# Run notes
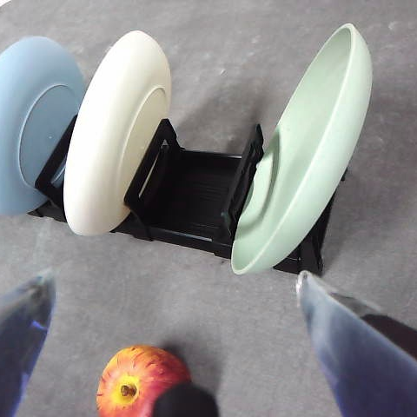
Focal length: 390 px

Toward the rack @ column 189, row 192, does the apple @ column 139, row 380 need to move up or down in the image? up
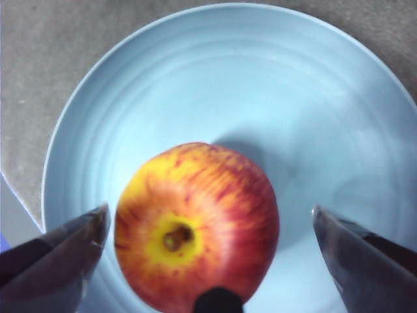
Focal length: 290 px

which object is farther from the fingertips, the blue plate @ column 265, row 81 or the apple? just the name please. blue plate
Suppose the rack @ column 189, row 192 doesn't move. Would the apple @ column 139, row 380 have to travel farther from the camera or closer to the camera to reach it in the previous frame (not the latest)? farther
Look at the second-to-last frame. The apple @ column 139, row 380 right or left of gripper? left
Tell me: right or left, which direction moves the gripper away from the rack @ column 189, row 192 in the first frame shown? left
